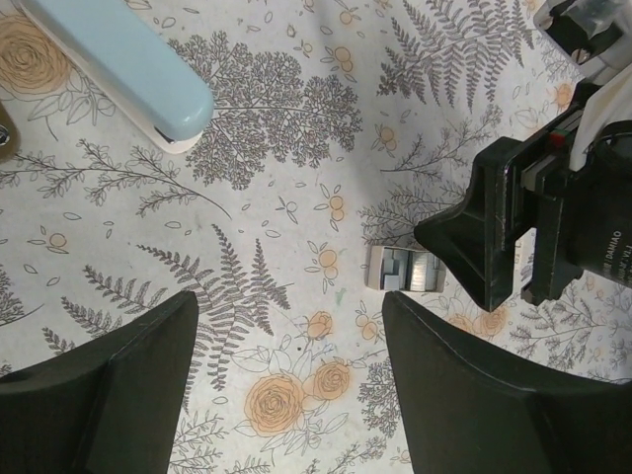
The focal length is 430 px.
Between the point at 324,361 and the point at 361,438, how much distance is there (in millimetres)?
66

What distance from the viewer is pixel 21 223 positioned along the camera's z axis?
0.21 m

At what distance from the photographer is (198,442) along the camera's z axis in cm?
24.9

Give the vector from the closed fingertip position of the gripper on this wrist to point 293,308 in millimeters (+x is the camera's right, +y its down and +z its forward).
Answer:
(-6, 25, 122)

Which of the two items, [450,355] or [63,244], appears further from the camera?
[63,244]

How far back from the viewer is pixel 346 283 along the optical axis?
286 mm

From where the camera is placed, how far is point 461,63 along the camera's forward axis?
31.9cm

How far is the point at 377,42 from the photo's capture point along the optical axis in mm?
288

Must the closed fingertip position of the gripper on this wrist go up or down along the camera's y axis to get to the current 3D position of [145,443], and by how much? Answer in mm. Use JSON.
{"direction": "down", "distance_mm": 27}

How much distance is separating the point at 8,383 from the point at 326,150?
23.0cm

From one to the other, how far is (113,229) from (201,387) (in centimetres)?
10.5

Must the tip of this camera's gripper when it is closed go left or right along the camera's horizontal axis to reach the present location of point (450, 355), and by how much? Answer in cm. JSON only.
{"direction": "right", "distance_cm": 3.6}

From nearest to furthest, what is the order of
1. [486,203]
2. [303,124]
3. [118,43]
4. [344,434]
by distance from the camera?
[118,43] → [486,203] → [303,124] → [344,434]

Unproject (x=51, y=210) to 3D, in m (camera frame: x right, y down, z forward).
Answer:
(-0.136, -0.013, 0.211)

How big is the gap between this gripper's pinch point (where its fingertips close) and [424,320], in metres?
0.05

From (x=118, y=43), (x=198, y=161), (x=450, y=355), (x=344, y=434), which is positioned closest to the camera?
(x=450, y=355)

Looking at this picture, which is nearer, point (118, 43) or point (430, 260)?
point (118, 43)

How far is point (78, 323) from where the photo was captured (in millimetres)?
219

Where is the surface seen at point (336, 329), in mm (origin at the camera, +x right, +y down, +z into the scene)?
(13, 62, 284)

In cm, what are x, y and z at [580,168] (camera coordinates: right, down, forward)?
(11.3, -2.9, 18.6)

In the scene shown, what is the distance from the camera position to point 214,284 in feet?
0.81

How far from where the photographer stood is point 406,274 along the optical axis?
0.29 m

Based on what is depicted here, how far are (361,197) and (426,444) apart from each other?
0.656 feet

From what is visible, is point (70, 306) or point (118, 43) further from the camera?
point (70, 306)

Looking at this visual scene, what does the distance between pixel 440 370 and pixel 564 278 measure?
0.16m

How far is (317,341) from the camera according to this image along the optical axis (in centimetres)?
27.9

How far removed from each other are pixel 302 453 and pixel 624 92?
26.1 cm
